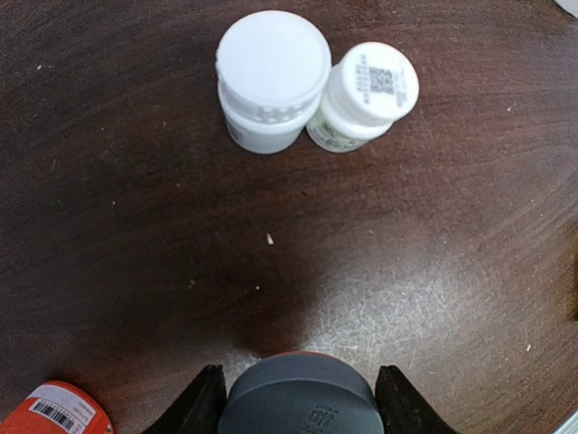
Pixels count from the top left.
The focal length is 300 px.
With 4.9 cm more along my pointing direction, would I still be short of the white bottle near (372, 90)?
No.

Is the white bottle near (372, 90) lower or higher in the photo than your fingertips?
Higher.

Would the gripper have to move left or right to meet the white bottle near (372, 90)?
right

